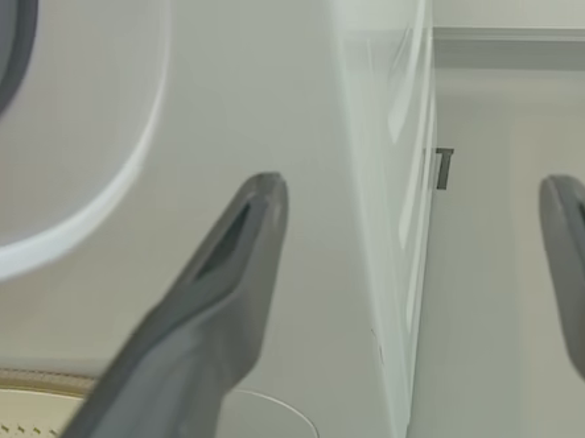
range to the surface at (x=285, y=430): 453mm
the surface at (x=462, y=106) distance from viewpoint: 908mm
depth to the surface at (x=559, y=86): 907mm
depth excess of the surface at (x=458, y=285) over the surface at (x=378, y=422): 212mm
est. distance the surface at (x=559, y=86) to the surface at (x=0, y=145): 785mm
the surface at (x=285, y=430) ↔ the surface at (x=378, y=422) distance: 64mm
